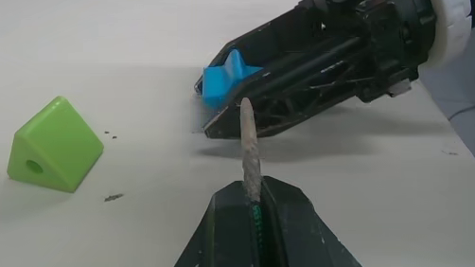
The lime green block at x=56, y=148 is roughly 36 mm across.
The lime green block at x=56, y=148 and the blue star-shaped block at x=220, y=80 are 82 mm apart.
